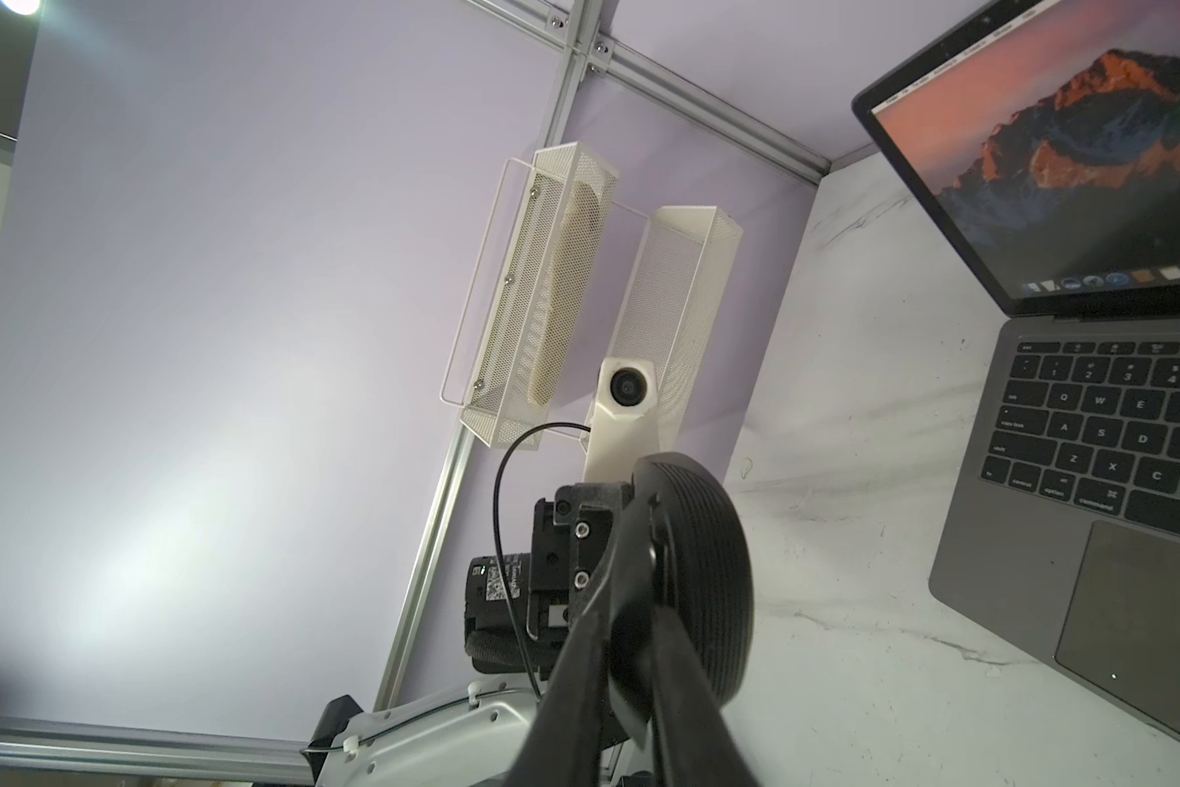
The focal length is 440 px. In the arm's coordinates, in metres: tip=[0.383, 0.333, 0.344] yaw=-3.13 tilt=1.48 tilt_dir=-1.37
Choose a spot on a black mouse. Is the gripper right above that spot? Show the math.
Black mouse: pixel (712, 544)
Where the gripper would land: (737, 662)
Offset right in the image ≈ 0.012 m (measured in the arm's xy plane; from this camera angle, the point appears left of the landing spot)
Offset up in the image ≈ 0.019 m
Image right, in the arm's axes = (cos(yaw), sin(yaw)) = (cos(-3.13), sin(-3.13)) = (-1.000, -0.012)
Image up, in the arm's axes = (-sin(yaw), cos(yaw)) = (0.012, -1.000)
Move = offset right × image right + offset up × image up = 0.012 × (-1.000, -0.012) + 0.019 × (0.012, -1.000) = (-0.012, -0.019) m
New position = tip + move = (0.383, 0.333) + (-0.012, -0.019) = (0.371, 0.314) m
Length of the move = √((-0.012)² + (-0.019)²) = 0.022 m
Lined up (within 0.02 m)? 0.022 ≥ 0.02, so no
